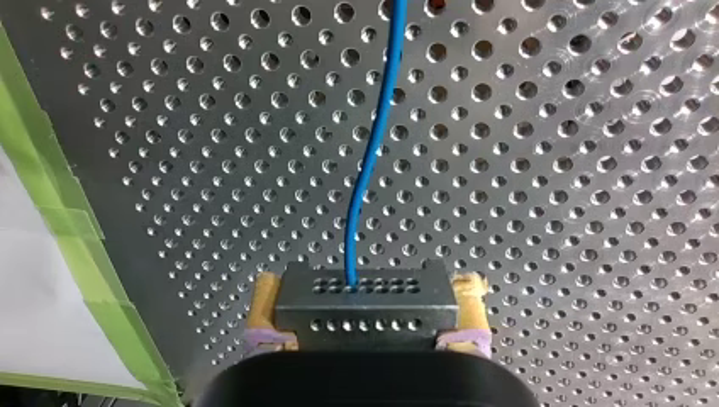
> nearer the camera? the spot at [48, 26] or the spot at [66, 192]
The spot at [48, 26].
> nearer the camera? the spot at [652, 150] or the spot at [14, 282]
The spot at [652, 150].
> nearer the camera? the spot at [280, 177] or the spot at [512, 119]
The spot at [512, 119].
